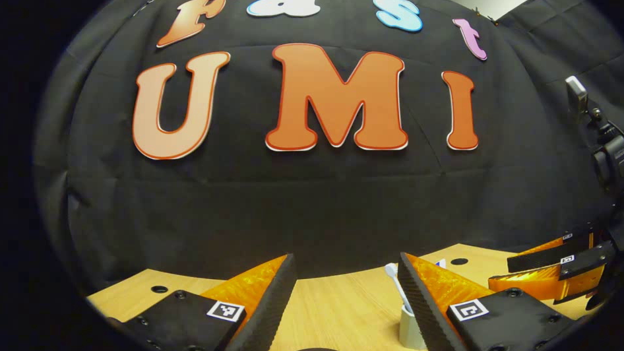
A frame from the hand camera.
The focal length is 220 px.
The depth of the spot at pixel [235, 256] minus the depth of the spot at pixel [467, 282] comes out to 41.7 centimeters.
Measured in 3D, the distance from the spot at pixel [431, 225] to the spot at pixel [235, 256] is 58.6 centimeters.
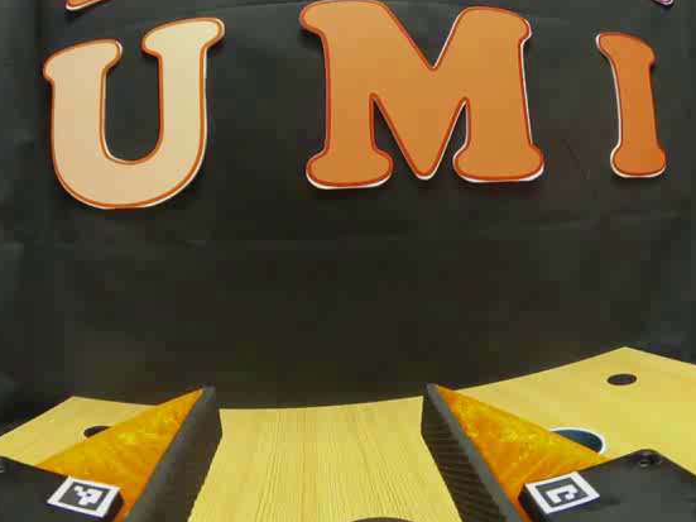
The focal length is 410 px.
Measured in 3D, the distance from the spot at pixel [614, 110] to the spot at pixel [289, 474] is 78.7 centimeters.
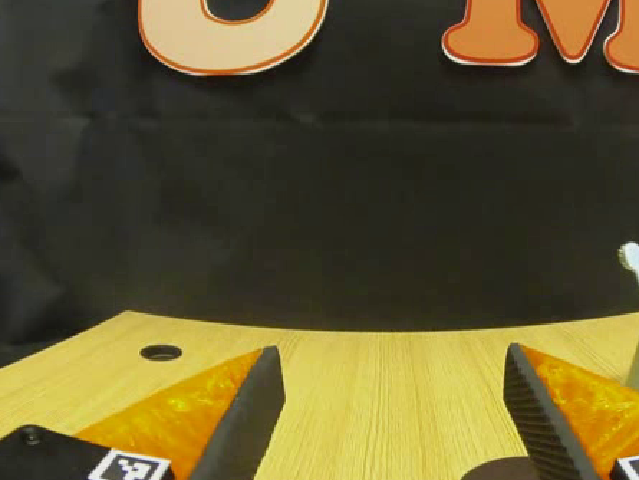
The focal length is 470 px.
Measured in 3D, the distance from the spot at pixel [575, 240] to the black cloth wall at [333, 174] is 33.9 centimeters.
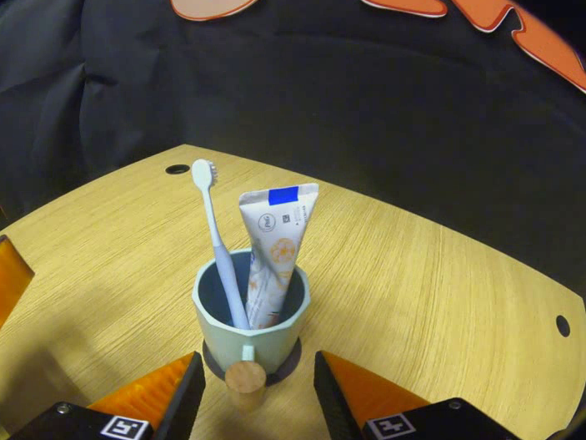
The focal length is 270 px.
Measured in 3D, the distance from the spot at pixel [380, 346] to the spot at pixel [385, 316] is 4.4 centimeters.
